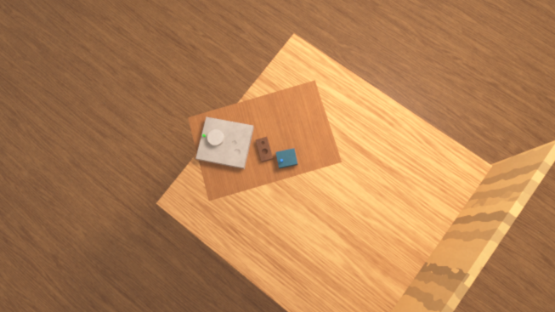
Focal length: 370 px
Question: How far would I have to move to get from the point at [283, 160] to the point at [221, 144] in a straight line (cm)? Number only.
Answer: 20.6

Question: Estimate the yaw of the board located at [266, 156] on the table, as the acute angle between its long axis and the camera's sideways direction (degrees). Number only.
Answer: 74

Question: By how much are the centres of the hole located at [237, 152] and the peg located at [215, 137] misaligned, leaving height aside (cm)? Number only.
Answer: 8.3

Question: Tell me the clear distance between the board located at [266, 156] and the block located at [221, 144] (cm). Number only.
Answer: 1.6

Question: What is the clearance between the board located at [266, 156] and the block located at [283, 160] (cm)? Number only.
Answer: 1.2

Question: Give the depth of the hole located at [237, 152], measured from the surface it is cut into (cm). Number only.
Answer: 0.3

